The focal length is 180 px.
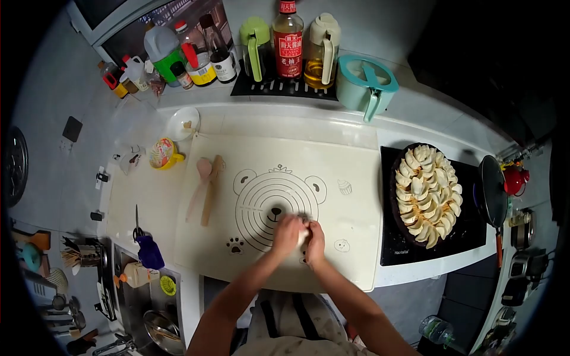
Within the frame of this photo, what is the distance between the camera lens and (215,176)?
585 mm

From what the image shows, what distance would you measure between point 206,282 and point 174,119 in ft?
2.280

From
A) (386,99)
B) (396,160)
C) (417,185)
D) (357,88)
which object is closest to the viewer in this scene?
(357,88)

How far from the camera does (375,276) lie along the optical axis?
0.499m

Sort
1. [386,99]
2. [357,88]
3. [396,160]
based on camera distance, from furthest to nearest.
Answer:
[396,160]
[386,99]
[357,88]

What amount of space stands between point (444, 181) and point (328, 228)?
0.460m

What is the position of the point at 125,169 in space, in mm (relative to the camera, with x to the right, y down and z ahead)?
(-697, -43, 571)

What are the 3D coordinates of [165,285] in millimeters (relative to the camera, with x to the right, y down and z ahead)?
(-619, 550, 680)

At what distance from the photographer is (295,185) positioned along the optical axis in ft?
1.944

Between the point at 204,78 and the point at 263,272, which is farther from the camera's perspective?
the point at 204,78

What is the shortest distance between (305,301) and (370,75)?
2.302ft

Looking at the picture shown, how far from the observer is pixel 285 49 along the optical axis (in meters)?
0.317

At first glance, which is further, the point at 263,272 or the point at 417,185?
the point at 417,185

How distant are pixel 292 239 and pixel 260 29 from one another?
489mm

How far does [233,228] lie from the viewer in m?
0.566

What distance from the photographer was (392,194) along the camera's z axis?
483mm

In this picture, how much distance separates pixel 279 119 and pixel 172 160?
0.443 meters

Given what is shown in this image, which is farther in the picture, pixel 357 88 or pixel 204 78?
pixel 204 78

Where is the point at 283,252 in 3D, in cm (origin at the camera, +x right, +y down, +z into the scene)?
(-0.4, 18.0, 42.3)

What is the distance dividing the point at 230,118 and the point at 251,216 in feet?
1.244

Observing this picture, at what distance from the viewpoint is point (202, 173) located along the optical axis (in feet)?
1.974

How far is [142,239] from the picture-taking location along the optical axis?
21.06 inches

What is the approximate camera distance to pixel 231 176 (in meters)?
0.608
